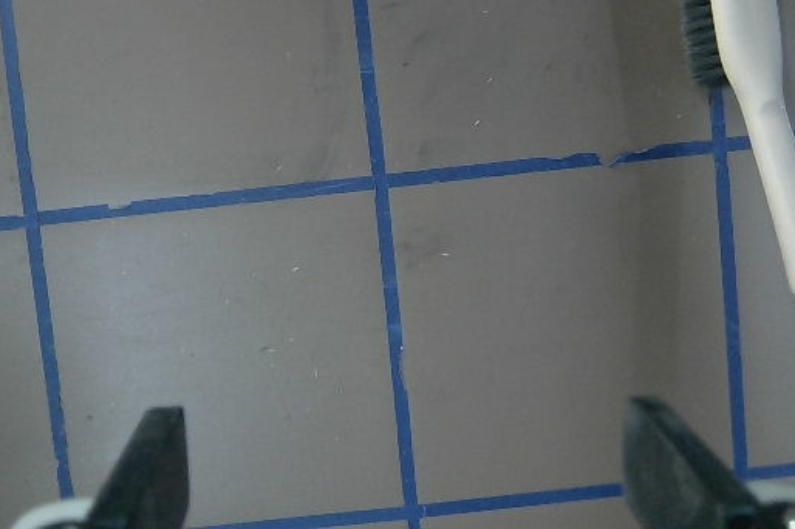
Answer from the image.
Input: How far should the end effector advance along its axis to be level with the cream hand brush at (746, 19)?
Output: 292 mm
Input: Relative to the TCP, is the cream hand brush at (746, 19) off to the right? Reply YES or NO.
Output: YES
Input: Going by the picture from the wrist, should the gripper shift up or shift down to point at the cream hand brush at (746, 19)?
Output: up
